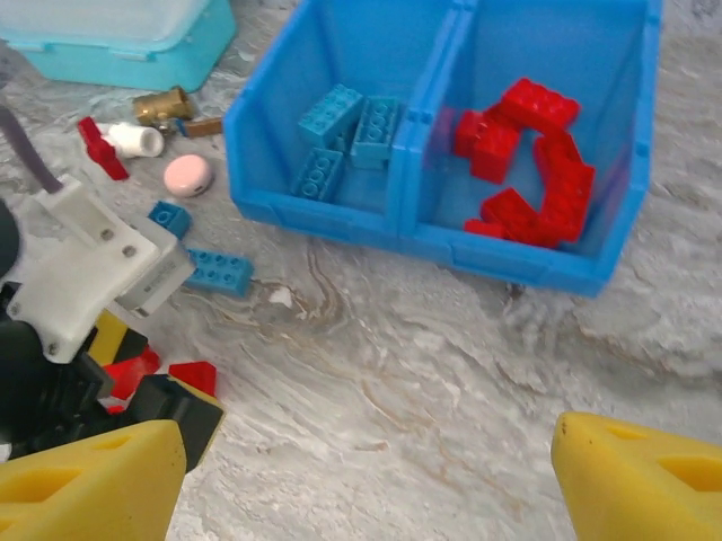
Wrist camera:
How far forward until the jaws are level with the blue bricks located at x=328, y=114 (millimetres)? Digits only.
378
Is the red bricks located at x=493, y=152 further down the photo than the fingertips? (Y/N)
N
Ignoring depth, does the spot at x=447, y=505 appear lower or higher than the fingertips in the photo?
lower
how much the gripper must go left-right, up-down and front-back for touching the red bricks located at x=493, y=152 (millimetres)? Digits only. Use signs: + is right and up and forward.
[115, 2, 322]
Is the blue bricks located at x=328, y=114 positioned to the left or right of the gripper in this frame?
left
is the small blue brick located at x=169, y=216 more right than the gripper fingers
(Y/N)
N
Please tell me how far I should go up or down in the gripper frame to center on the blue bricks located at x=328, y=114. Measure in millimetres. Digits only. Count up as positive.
28
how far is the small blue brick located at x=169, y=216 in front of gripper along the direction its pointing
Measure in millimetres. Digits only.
337
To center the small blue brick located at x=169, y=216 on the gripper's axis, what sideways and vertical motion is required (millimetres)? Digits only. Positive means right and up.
[-186, -61]
